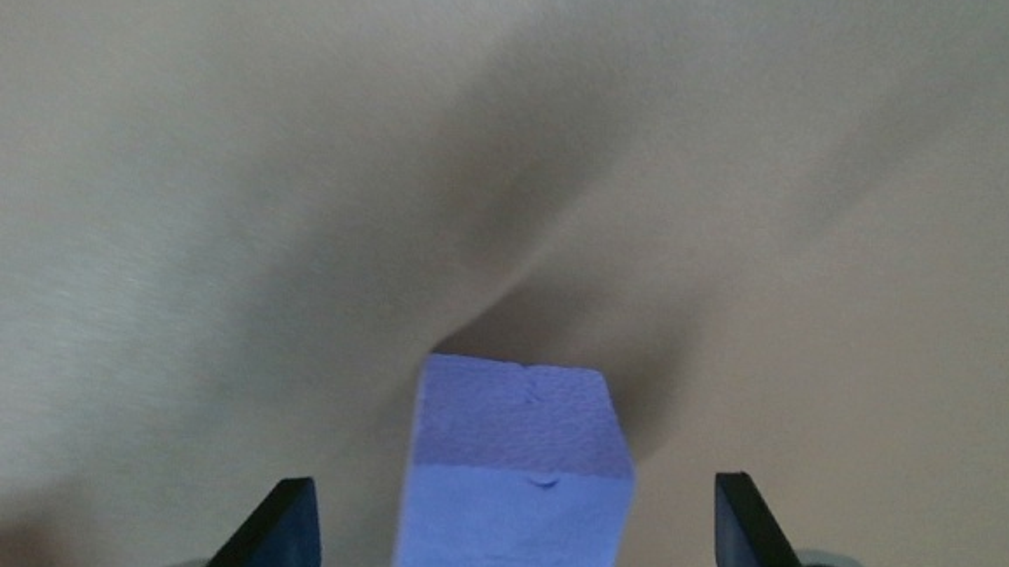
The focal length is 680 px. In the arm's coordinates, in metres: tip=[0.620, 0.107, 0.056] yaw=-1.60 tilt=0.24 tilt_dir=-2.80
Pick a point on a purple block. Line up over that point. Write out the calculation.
Purple block: at (517, 496)
Where the gripper would land: (517, 461)
Error right in the picture ≈ 0.000 m
Error up in the picture ≈ -0.006 m
Picture right, in the arm's axes = (cos(yaw), sin(yaw)) = (cos(-1.60), sin(-1.60)) = (-0.029, -1.000)
Picture up, in the arm's axes = (-sin(yaw), cos(yaw)) = (1.000, -0.029)
Move = error right * picture right + error up * picture up = 0.000 * (-0.029, -1.000) + (-0.006) * (1.000, -0.029) = (-0.006, 0.000) m
Goal = tip + move = (0.620, 0.107) + (-0.006, 0.000) = (0.614, 0.107) m
Length of the move = sqrt((-0.006)^2 + 0.000^2) = 0.006 m
Lined up already (within 0.02 m)? 0.006 < 0.02, so yes
